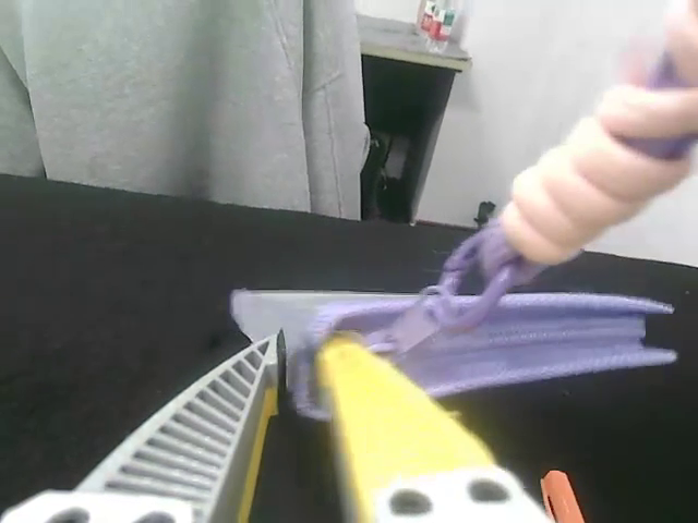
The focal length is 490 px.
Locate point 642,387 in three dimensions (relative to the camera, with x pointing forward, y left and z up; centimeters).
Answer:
(33.6, -20.6, -8.9)

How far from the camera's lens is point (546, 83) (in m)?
1.566

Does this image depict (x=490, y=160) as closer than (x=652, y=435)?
No

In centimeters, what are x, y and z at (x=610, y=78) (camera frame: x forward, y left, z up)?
(137.9, -75.6, 48.9)

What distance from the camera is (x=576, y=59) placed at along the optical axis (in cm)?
148.2

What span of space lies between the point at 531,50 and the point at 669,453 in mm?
1508

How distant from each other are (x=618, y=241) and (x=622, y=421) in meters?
1.137

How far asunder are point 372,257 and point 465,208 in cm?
147.4

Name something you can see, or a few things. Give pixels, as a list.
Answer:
- lilac pouch (524, 337)

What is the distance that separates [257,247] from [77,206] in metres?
0.154

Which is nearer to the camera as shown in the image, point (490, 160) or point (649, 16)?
point (649, 16)

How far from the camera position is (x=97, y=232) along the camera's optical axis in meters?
0.384

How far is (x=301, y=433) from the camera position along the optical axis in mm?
266

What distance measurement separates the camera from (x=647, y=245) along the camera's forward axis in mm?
1167

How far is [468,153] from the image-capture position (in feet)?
5.552

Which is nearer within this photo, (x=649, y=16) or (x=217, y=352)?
(x=217, y=352)

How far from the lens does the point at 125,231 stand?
0.391 metres

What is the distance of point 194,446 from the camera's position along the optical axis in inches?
3.50
